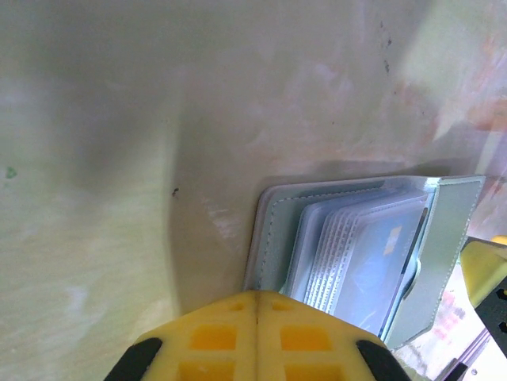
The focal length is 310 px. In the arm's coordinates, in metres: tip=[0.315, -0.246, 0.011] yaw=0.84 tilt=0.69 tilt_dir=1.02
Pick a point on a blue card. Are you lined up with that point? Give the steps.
Blue card: pixel (372, 262)
Where the gripper would land if lowered vertically: (257, 287)
Error right in the image ≈ 0.040 m
Error up in the image ≈ 0.000 m
Image right, in the arm's axes = (cos(yaw), sin(yaw)) = (cos(0.84), sin(0.84)) = (0.667, 0.745)
Image up, in the arm's axes = (-sin(yaw), cos(yaw)) = (-0.745, 0.667)
Move = error right * image right + error up * image up = 0.040 * (0.667, 0.745) + 0.000 * (-0.745, 0.667) = (0.027, 0.030) m
Target = tip + move = (0.315, -0.246) + (0.027, 0.030) = (0.342, -0.216) m
Distance to move = sqrt(0.027^2 + 0.030^2) = 0.040 m
Lined up (within 0.02 m)? 0.040 >= 0.02, so no
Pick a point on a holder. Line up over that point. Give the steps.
Holder: pixel (273, 229)
Where the gripper would land if lowered vertically: (257, 287)
Error right in the image ≈ 0.005 m
Error up in the image ≈ 0.020 m
Image right, in the arm's axes = (cos(yaw), sin(yaw)) = (cos(0.84), sin(0.84)) = (0.667, 0.745)
Image up, in the arm's axes = (-sin(yaw), cos(yaw)) = (-0.745, 0.667)
Move = error right * image right + error up * image up = 0.005 * (0.667, 0.745) + 0.020 * (-0.745, 0.667) = (-0.012, 0.017) m
Target = tip + move = (0.315, -0.246) + (-0.012, 0.017) = (0.303, -0.229) m
Distance to move = sqrt((-0.012)^2 + 0.017^2) = 0.021 m
Lined up before the move (within 0.02 m)? 0.021 >= 0.02, so no
